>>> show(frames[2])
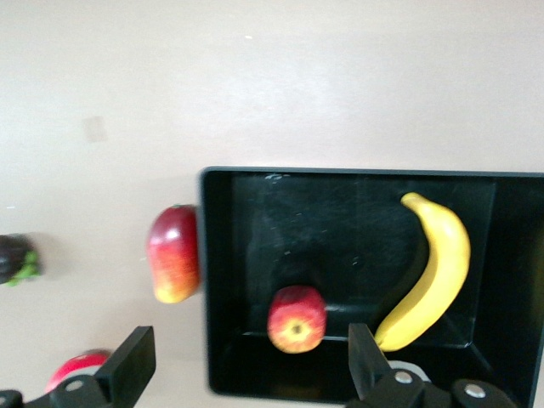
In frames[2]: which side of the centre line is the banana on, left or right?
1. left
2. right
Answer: 2. right
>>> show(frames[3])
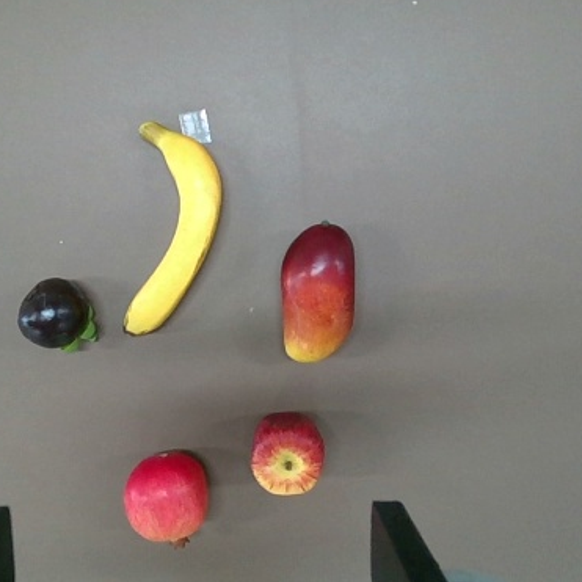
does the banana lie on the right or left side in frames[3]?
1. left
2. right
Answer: 1. left
